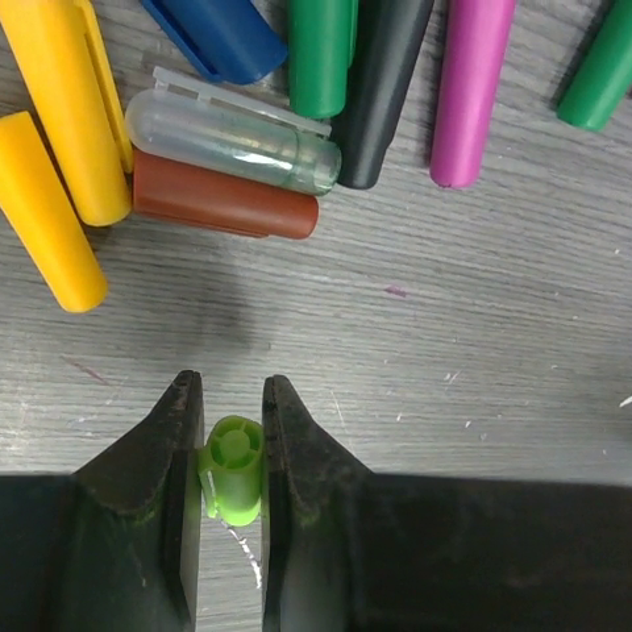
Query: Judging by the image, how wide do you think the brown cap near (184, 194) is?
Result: 1.1 cm
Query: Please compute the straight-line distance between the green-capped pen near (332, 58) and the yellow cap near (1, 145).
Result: 5.9 cm
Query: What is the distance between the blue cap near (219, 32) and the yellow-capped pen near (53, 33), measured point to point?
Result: 2.6 cm
